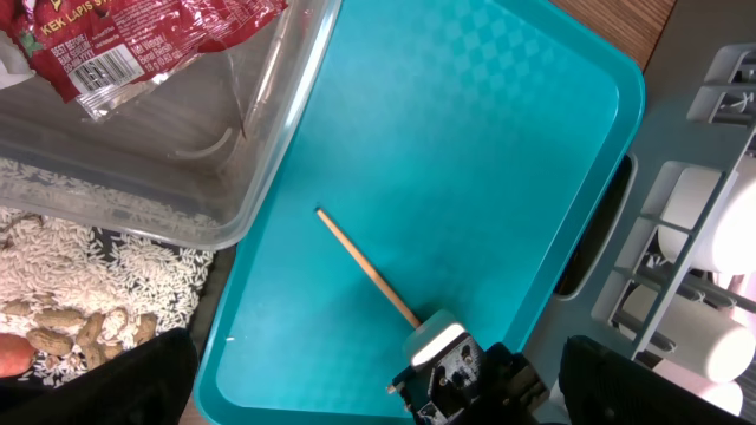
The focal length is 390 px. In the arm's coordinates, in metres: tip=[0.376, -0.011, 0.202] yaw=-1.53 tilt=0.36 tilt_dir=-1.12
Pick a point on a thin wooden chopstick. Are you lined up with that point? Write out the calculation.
Thin wooden chopstick: pixel (371, 272)
Where the gripper would land: (286, 175)
Gap right in the picture ≈ 0.065 m
Gap up in the picture ≈ -0.087 m
Picture right, in the arm's axes = (cos(yaw), sin(yaw)) = (cos(-1.53), sin(-1.53)) = (0.041, -0.999)
Picture up, in the arm's axes = (-sin(yaw), cos(yaw)) = (0.999, 0.041)
Move = gap right × picture right + gap up × picture up = 0.065 × (0.041, -0.999) + (-0.087) × (0.999, 0.041) = (-0.084, -0.069) m
Target = tip + move = (0.376, -0.011) + (-0.084, -0.069) = (0.292, -0.080) m
Distance to move = √((-0.084)² + (-0.069)²) = 0.109 m
Lined up (within 0.02 m)? 0.109 ≥ 0.02, so no
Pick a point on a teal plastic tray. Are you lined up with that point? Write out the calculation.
Teal plastic tray: pixel (470, 118)
Where the gripper would land: (286, 175)
Gap right in the picture ≈ 0.150 m
Gap up in the picture ≈ 0.039 m
Picture right, in the arm's axes = (cos(yaw), sin(yaw)) = (cos(-1.53), sin(-1.53)) = (0.041, -0.999)
Picture up, in the arm's axes = (-sin(yaw), cos(yaw)) = (0.999, 0.041)
Move = gap right × picture right + gap up × picture up = 0.150 × (0.041, -0.999) + 0.039 × (0.999, 0.041) = (0.045, -0.148) m
Target = tip + move = (0.376, -0.011) + (0.045, -0.148) = (0.421, -0.159) m
Distance to move = √(0.045² + (-0.148)²) = 0.155 m
Lined up (within 0.02 m)? 0.155 ≥ 0.02, so no
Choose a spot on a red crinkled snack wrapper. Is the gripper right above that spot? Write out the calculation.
Red crinkled snack wrapper: pixel (96, 43)
Where the gripper would land: (286, 175)
Gap right in the picture ≈ -0.095 m
Gap up in the picture ≈ 0.084 m
Picture right, in the arm's axes = (cos(yaw), sin(yaw)) = (cos(-1.53), sin(-1.53)) = (0.041, -0.999)
Picture up, in the arm's axes = (-sin(yaw), cos(yaw)) = (0.999, 0.041)
Move = gap right × picture right + gap up × picture up = -0.095 × (0.041, -0.999) + 0.084 × (0.999, 0.041) = (0.080, 0.098) m
Target = tip + move = (0.376, -0.011) + (0.080, 0.098) = (0.456, 0.087) m
Distance to move = √(0.080² + 0.098²) = 0.127 m
Lined up (within 0.02 m)? 0.127 ≥ 0.02, so no
